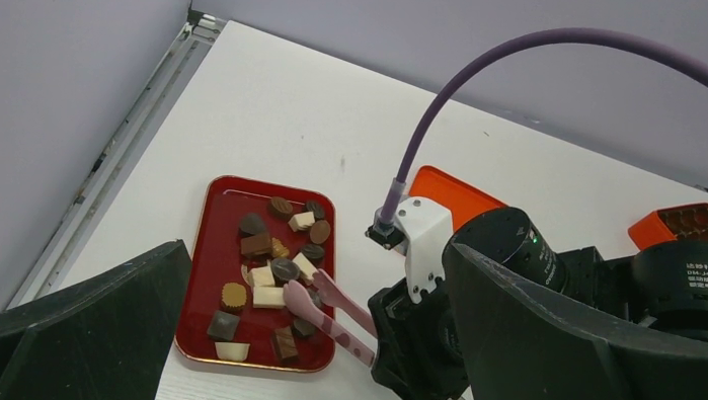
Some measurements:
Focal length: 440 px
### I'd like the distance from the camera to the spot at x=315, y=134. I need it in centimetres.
roughly 69.1 centimetres

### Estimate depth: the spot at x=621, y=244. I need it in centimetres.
roughly 77.8 centimetres

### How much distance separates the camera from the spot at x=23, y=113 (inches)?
roughly 15.5 inches

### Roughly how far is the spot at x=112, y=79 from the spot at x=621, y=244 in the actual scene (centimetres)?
roughly 84.3 centimetres

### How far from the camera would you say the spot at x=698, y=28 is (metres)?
roughly 0.759 metres

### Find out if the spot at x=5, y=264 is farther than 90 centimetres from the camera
no

